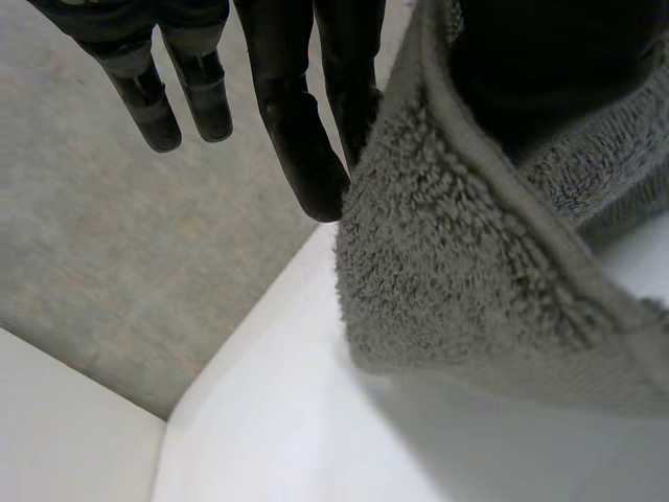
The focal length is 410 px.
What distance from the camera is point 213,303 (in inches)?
24.68

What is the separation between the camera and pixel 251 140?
23.83 inches

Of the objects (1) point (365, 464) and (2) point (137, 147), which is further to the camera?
(2) point (137, 147)

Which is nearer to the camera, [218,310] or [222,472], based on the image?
[222,472]

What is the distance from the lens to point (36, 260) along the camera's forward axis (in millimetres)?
551

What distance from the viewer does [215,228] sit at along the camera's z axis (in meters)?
0.61

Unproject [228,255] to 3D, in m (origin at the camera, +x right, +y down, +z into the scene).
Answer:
(-0.162, 0.002, 0.622)

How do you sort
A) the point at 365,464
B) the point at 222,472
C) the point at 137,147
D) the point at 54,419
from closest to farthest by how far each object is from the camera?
the point at 365,464 < the point at 222,472 < the point at 54,419 < the point at 137,147

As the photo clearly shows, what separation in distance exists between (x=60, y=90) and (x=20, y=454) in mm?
432

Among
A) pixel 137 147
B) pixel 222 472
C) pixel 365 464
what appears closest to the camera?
pixel 365 464

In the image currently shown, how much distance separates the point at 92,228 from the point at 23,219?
8.2 cm

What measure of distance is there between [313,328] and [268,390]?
0.07 meters

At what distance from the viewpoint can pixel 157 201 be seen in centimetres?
58.2

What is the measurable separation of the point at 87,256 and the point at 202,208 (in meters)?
0.17

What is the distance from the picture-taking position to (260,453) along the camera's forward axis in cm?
31.3

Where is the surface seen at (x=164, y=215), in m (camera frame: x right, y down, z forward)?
(-0.245, -0.055, 0.588)

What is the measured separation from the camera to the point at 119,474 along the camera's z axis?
0.46m

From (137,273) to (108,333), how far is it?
97 millimetres

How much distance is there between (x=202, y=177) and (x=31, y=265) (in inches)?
10.08

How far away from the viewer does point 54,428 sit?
0.46m

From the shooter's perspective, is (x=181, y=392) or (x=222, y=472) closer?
(x=222, y=472)

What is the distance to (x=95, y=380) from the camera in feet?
1.96

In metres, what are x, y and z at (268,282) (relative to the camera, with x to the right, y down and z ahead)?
(-0.105, 0.044, 0.642)
